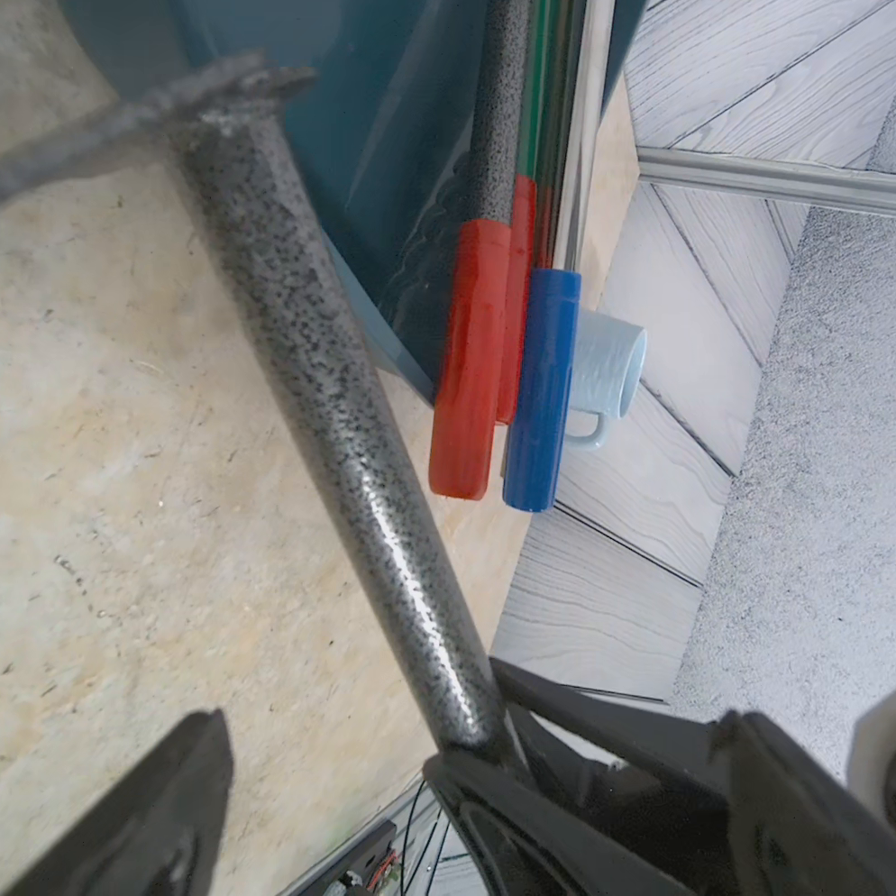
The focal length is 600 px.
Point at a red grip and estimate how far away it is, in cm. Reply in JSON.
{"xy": [464, 420], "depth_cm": 24.2}
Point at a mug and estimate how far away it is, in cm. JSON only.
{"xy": [608, 342], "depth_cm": 57.2}
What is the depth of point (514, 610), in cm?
73.9
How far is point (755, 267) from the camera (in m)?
0.721
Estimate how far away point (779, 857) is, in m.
0.075
